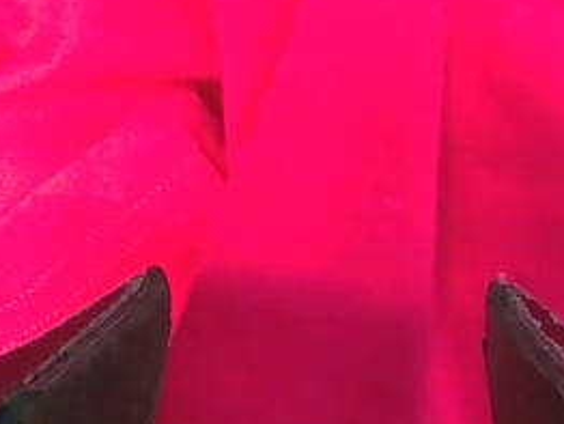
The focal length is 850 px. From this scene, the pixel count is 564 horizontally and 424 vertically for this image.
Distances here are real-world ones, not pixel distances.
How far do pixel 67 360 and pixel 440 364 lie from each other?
8.7cm

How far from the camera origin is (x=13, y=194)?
0.179 m

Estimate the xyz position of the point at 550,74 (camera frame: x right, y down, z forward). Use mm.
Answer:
(54, -28, 167)

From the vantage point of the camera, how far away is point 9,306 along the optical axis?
0.174 meters

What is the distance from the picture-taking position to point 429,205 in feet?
0.529

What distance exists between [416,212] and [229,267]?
3.7 centimetres

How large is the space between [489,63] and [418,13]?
18mm

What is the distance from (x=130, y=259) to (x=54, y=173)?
0.079ft

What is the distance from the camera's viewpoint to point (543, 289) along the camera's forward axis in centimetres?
17.0

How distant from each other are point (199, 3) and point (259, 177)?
0.138 feet

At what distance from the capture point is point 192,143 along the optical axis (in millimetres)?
176

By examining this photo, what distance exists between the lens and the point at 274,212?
0.161m

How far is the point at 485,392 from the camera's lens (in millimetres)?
172

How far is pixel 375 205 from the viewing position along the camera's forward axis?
160 mm

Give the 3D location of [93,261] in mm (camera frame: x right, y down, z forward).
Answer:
(-38, 10, 175)

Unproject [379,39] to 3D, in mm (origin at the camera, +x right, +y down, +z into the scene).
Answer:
(19, -33, 161)

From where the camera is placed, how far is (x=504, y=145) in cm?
16.8

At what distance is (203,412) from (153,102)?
6.4 cm
